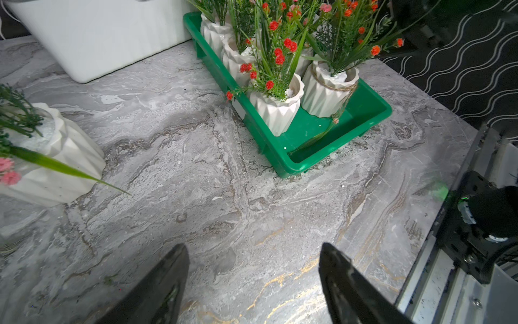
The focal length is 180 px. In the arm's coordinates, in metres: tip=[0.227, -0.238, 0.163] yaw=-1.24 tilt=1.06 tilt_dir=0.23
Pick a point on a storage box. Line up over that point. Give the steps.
Storage box: pixel (294, 165)
Where the gripper would land: (234, 270)
Error right in the picture: about 0.067 m
Error up in the picture: about 0.106 m
Picture right, in the arm's axes = (cos(yaw), sin(yaw)) = (cos(-1.24), sin(-1.24)) = (0.325, -0.946)
Picture up, in the arm's axes = (-sin(yaw), cos(yaw)) = (0.946, 0.325)
Move = error right * picture right + error up * picture up = 0.067 * (0.325, -0.946) + 0.106 * (0.946, 0.325) = (0.122, -0.029) m
New position = tip + move = (0.227, -0.238) + (0.122, -0.029) = (0.349, -0.267) m
Length of the move = sqrt(0.122^2 + (-0.029)^2) = 0.125 m
Already lined up (within 0.02 m)? 0.125 >= 0.02, so no
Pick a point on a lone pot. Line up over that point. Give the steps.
Lone pot: pixel (53, 160)
Where the gripper would land: (234, 270)
Error right in the picture: about -0.168 m
Error up in the picture: about 0.072 m
Picture right, in the arm's axes = (cos(yaw), sin(yaw)) = (cos(-1.24), sin(-1.24)) = (0.325, -0.946)
Picture up, in the arm's axes = (-sin(yaw), cos(yaw)) = (0.946, 0.325)
Move = error right * picture right + error up * picture up = -0.168 * (0.325, -0.946) + 0.072 * (0.946, 0.325) = (0.014, 0.182) m
New position = tip + move = (0.227, -0.238) + (0.014, 0.182) = (0.241, -0.056) m
Length of the move = sqrt(0.014^2 + 0.182^2) = 0.183 m
Already lined up (within 0.02 m)? 0.183 >= 0.02, so no
